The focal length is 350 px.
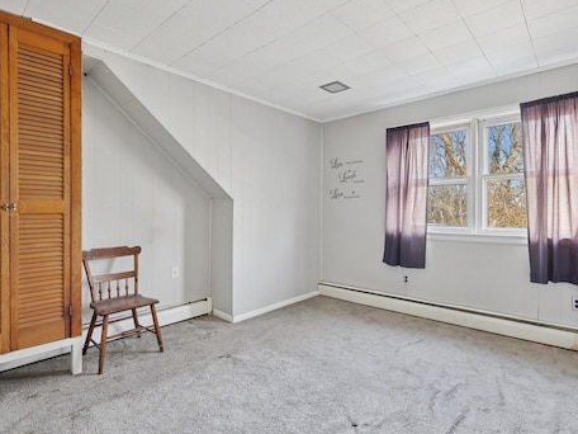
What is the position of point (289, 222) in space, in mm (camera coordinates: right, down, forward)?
(28, 69, 4273)

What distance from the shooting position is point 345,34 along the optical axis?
2413 mm

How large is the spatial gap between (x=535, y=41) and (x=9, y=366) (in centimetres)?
440

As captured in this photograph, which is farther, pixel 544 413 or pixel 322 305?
pixel 322 305

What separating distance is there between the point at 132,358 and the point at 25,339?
71cm

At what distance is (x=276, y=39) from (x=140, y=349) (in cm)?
262

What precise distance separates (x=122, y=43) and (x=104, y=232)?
4.99 ft

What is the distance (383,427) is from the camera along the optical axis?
6.04 ft

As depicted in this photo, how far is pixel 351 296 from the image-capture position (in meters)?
4.27

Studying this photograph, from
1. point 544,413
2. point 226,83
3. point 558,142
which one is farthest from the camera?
point 226,83

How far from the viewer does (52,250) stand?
7.91 ft

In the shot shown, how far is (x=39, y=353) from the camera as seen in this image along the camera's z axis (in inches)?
99.8

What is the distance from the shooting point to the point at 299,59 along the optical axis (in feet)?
9.27

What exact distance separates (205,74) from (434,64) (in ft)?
6.55

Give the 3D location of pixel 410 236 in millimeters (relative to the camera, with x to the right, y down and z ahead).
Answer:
(1322, 212, 3704)

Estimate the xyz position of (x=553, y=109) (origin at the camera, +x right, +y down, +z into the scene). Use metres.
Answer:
(2.22, -0.90, 2.77)

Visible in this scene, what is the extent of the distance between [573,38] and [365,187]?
233 cm

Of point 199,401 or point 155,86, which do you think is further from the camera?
point 155,86

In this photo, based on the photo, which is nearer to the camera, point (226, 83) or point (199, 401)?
point (199, 401)

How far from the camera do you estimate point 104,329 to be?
2.57 meters

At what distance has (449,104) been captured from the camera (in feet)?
11.4

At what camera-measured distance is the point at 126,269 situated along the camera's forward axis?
127 inches

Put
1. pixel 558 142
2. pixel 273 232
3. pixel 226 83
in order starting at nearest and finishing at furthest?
pixel 558 142
pixel 226 83
pixel 273 232
